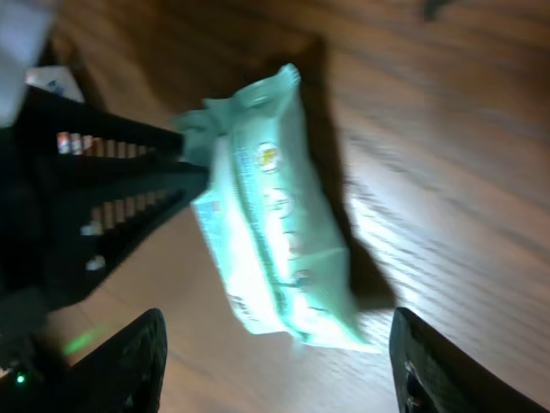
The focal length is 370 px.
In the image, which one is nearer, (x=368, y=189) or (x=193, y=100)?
(x=368, y=189)

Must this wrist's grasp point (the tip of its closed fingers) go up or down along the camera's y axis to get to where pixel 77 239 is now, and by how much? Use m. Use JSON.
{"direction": "up", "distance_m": 0.023}

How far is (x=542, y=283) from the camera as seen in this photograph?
136 millimetres

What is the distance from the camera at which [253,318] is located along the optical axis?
0.622 ft

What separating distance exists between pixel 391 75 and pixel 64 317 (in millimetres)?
420

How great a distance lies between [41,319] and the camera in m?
0.133

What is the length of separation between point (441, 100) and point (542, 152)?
0.122ft

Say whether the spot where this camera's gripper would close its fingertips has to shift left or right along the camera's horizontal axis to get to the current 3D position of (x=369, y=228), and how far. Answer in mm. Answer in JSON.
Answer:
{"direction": "right", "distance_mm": 43}

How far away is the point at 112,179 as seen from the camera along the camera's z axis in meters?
0.137

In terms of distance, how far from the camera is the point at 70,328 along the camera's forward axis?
0.410 meters

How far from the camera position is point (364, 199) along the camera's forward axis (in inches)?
6.49

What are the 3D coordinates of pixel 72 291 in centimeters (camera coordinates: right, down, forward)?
(-7.9, 3.3, 14.4)

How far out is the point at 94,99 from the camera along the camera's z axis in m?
0.250

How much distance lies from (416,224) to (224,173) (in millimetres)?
86

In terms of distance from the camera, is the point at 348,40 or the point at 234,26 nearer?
the point at 348,40

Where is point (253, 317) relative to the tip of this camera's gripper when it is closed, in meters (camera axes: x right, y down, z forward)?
(-0.010, 0.022, 0.094)

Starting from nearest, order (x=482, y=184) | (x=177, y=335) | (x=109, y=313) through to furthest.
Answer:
(x=482, y=184), (x=177, y=335), (x=109, y=313)

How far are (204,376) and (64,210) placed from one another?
0.696ft

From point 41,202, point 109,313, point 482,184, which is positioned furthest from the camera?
point 109,313

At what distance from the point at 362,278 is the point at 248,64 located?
11.5cm

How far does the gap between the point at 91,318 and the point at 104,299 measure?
5.0 cm

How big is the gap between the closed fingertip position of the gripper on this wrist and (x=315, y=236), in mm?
72

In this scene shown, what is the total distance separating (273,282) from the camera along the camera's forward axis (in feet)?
0.554

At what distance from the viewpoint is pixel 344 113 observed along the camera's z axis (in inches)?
6.20

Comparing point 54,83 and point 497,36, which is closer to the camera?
point 497,36

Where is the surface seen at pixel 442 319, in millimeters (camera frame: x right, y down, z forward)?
(74, 50, 163)

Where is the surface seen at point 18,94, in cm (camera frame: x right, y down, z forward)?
(-7.3, -3.2, 10.5)
